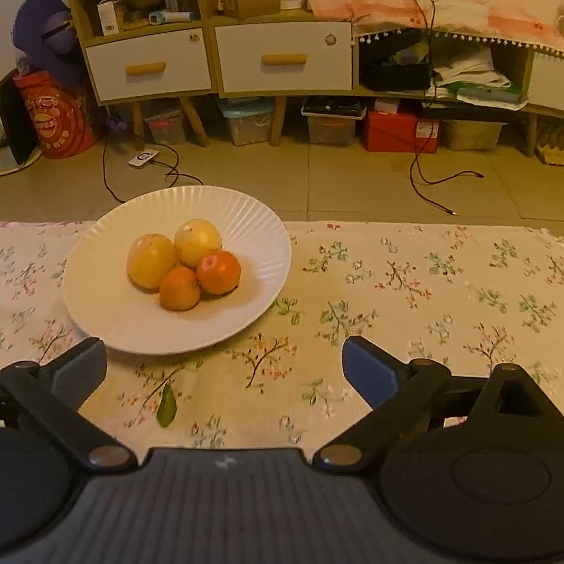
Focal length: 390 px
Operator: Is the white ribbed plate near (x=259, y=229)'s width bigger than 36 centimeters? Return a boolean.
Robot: false
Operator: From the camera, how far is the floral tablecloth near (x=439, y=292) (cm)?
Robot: roughly 32.1 centimeters
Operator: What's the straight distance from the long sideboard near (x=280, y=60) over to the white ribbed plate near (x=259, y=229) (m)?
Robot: roughly 0.758 meters
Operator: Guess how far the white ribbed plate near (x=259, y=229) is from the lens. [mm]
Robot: roughly 375 millimeters
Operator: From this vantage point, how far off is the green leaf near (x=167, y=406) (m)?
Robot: roughly 0.286 meters
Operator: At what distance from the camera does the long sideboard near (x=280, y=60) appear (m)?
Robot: roughly 0.948 meters
